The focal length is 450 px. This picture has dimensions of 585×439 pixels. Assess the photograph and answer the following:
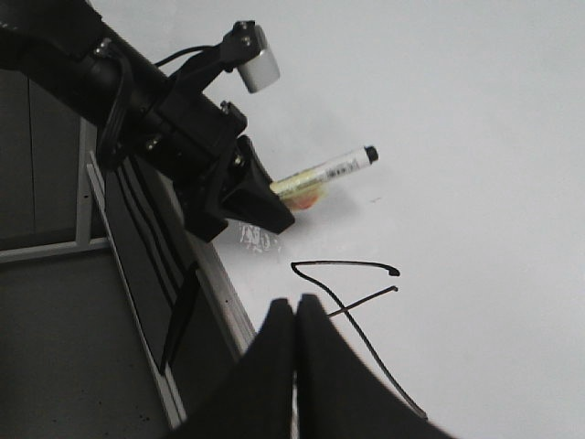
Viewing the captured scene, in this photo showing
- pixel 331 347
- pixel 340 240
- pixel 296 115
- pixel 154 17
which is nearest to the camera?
pixel 331 347

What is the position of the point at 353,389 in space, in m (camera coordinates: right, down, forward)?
(0.009, 0.029, 0.073)

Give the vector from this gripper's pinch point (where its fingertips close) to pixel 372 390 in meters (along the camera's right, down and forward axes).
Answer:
(0.012, -0.003, -0.045)

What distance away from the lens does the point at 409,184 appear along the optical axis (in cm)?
39.3

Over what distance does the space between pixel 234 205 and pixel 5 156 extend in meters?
0.969

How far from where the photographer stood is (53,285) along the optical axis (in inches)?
51.70

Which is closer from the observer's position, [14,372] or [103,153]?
[103,153]

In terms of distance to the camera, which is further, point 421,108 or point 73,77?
point 421,108

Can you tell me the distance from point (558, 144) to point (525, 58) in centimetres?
9.7

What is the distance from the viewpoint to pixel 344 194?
411mm

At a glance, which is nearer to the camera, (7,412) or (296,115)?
(296,115)

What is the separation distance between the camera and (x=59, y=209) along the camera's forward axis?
1242 millimetres

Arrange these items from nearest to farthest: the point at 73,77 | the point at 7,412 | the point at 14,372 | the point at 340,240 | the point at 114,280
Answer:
the point at 73,77
the point at 340,240
the point at 7,412
the point at 14,372
the point at 114,280

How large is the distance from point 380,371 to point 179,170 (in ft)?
0.673

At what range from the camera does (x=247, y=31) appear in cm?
27.3

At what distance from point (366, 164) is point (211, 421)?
289 millimetres

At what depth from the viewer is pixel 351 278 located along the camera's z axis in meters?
0.372

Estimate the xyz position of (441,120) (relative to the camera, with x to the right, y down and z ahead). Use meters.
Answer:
(0.133, -0.082, 0.411)

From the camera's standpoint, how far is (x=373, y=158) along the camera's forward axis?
0.338 m

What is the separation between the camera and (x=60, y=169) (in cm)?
114.5

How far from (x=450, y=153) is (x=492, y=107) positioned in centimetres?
5.7

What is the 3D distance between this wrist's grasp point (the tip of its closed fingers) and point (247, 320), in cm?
27.9

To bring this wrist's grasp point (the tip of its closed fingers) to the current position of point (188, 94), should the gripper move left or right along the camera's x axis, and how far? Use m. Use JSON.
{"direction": "left", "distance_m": 0.070}

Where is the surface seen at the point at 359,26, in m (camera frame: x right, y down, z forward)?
(0.070, -0.202, 0.497)

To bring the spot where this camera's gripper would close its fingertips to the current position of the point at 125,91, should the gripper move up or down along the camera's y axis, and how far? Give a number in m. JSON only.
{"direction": "up", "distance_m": 0.101}

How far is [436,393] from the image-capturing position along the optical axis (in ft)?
1.031

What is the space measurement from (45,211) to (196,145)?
3.675 ft
